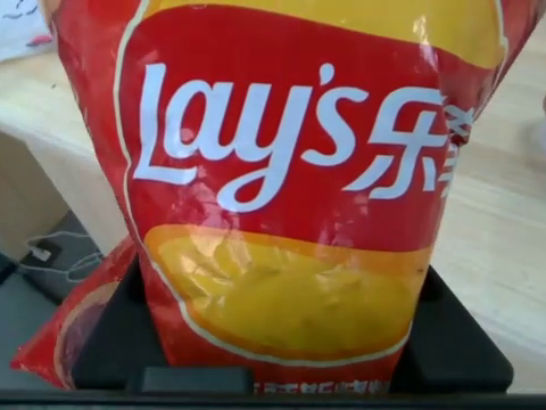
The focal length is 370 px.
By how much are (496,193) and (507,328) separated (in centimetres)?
9.3

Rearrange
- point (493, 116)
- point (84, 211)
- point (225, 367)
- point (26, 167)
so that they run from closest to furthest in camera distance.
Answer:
point (225, 367), point (493, 116), point (84, 211), point (26, 167)

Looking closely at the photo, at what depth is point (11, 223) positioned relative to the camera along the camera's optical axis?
45.19 inches

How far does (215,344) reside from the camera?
66 mm

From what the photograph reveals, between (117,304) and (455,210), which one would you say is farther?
(455,210)

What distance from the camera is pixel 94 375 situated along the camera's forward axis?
65mm

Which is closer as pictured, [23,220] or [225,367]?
[225,367]

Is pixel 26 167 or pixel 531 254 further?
pixel 26 167

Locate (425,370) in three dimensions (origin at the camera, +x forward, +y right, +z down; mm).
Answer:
(71, 28, 31)

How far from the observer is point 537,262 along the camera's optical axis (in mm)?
230

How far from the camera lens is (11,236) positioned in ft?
3.823

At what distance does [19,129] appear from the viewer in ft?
0.996

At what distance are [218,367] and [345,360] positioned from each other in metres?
0.024

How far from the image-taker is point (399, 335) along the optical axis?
0.072 metres

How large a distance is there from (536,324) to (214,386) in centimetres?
21.4

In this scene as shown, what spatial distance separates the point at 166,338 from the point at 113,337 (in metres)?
0.012

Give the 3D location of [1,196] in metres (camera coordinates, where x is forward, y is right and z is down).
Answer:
(1.080, -0.839, -0.026)

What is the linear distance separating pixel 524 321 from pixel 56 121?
14.18 inches

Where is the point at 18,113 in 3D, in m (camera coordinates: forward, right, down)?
(0.310, -0.224, -0.081)

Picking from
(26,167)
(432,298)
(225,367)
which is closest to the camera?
(225,367)

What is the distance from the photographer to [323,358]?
0.227 feet

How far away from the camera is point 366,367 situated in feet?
0.234

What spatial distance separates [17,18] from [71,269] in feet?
3.531
